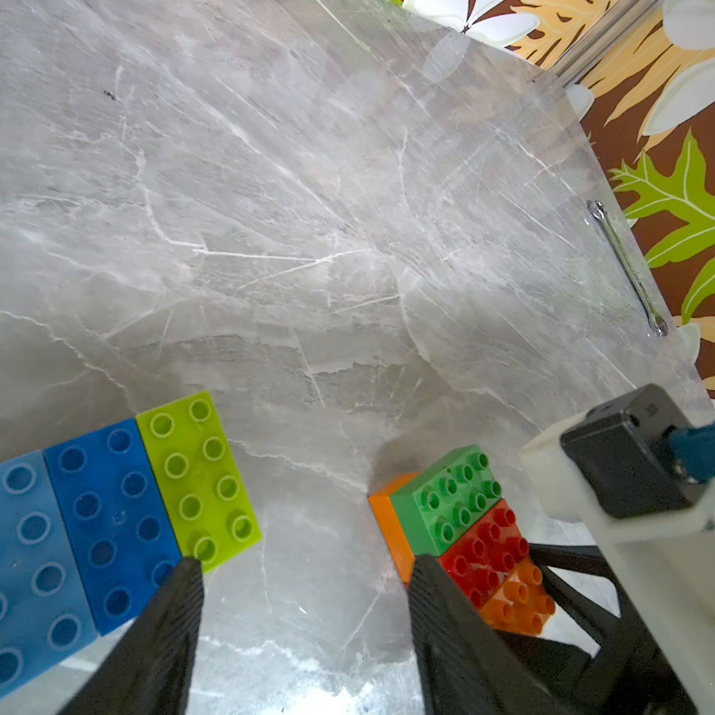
Prompt: The blue-and-lime strip at (83,532) on the left side of the tool?
Response: Yes

Prompt: The blue-and-lime strip at (83,532) — how far ahead of the fingertips along the approach axis in cm?
Response: 3.6

